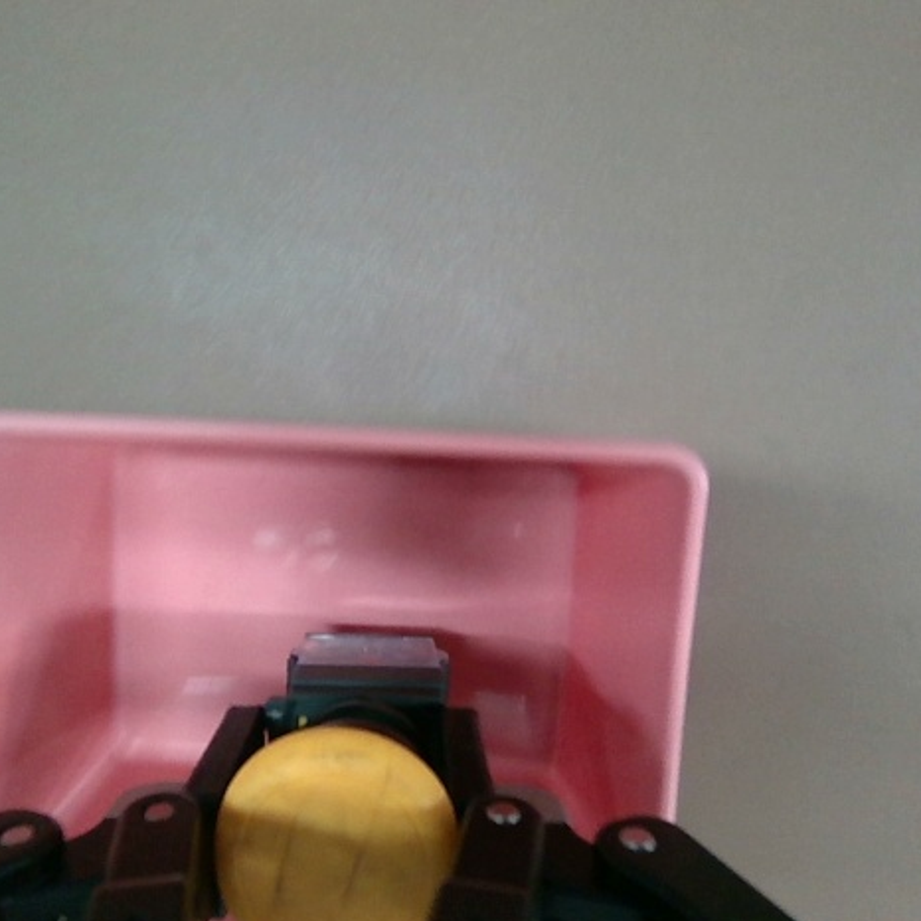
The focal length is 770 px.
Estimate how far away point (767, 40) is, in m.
0.19
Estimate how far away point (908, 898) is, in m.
0.22
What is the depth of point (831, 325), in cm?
20.3
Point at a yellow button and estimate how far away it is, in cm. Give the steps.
Pixel: (336, 829)
Edges: (216, 837), (455, 837)
Apparent size = 455 - 216 = 239 px
Physical size ≈ 3.7 cm
Distance from the camera = focal length * physical size / apparent size = 770 * 3.7 / 239 = 11.9 cm
